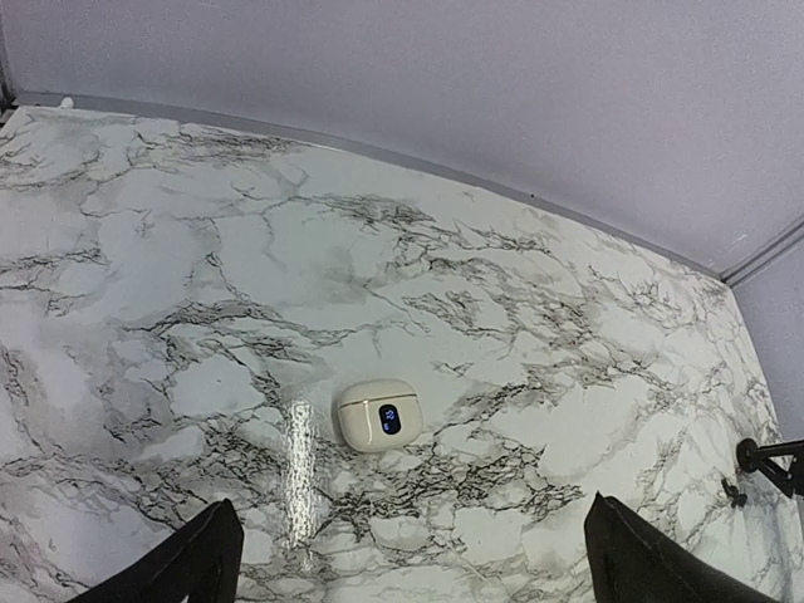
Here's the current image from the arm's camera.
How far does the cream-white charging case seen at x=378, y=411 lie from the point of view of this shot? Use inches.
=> About 9.9 in.
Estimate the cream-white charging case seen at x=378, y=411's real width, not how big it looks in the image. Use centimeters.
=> About 5.1 cm.
